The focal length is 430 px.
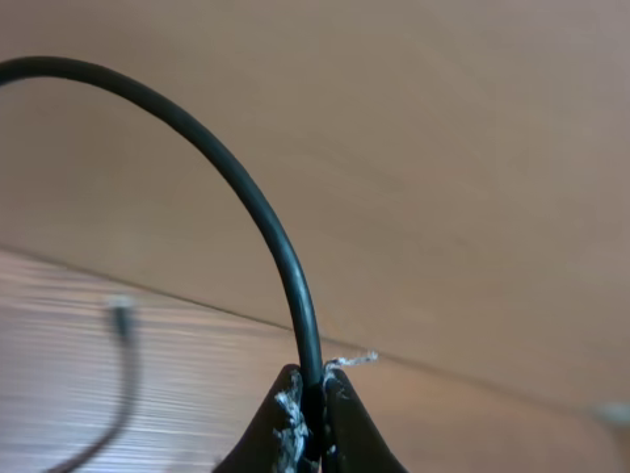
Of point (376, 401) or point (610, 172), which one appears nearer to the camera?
point (610, 172)

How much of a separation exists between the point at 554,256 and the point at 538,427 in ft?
1.68

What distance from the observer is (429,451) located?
1.783ft

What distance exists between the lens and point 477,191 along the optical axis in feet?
0.97

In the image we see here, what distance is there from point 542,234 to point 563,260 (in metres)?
0.06

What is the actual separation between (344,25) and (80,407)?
330 mm

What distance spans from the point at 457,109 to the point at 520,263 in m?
0.20

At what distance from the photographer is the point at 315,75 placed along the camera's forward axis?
223mm

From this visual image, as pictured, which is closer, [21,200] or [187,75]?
[187,75]

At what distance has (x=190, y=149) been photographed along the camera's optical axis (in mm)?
264

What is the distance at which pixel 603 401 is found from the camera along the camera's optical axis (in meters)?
0.82

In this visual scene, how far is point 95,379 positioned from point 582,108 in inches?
15.58

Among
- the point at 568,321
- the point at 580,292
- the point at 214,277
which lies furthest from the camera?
the point at 568,321

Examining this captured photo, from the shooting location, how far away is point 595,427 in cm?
86.9

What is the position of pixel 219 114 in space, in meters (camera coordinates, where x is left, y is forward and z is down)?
(0.054, 0.242, -0.069)

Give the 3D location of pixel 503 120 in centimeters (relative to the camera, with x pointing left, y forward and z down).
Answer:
(-11.0, 24.7, -6.8)

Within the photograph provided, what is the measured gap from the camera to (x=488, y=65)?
0.22m

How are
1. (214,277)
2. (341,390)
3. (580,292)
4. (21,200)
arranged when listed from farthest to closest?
(580,292) > (214,277) > (21,200) > (341,390)

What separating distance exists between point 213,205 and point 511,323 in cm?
37.5

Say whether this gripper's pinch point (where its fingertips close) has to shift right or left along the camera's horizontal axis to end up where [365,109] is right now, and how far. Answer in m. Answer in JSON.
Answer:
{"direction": "right", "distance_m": 0.028}

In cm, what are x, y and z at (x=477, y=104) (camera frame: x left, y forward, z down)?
(-9.2, 23.9, -7.5)

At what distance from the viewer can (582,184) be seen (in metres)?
0.29

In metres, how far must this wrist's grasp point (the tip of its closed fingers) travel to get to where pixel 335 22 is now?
0.17

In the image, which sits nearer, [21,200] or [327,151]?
[327,151]

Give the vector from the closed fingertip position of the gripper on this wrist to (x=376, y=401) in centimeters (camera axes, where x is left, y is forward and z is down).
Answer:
(-7.5, 42.9, 16.9)

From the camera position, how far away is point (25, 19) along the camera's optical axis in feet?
0.65

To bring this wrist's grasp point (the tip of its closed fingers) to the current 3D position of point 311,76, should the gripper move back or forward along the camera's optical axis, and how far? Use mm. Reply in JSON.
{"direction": "forward", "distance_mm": 128}
